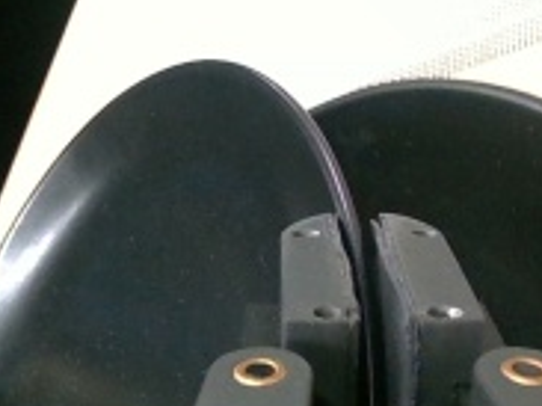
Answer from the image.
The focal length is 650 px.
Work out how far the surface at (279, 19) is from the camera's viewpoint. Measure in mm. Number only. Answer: 317
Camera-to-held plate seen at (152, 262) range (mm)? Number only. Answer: 206
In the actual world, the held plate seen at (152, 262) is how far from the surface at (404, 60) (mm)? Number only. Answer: 114
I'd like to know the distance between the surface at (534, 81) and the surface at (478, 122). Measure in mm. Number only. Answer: 45
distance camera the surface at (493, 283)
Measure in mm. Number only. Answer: 145
